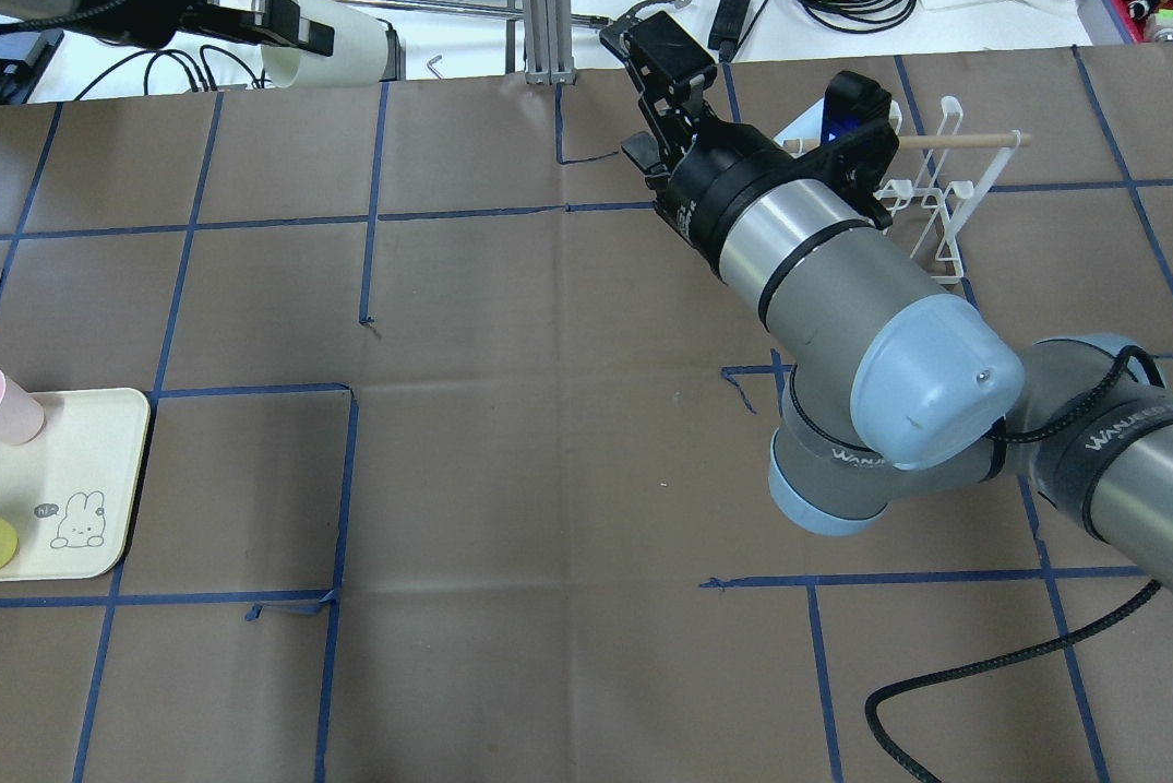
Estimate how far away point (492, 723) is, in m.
0.740
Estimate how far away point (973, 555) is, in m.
0.776
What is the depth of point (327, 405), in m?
0.890
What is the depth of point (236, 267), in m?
0.979
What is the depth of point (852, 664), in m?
0.742
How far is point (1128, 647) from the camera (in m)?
0.738
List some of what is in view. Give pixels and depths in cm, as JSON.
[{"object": "aluminium frame post", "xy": [548, 21], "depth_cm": 97.4}]
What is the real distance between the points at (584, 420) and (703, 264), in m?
0.254
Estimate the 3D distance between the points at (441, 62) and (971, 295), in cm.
84.4
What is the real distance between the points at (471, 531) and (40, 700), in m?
0.462
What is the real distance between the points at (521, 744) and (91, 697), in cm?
43.7
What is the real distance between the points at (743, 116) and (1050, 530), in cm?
62.3
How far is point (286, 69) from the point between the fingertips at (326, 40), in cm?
6.0
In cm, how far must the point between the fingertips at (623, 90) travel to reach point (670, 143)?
9.2
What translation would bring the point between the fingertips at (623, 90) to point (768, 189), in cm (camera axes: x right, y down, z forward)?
6.6, 10.2, -12.3
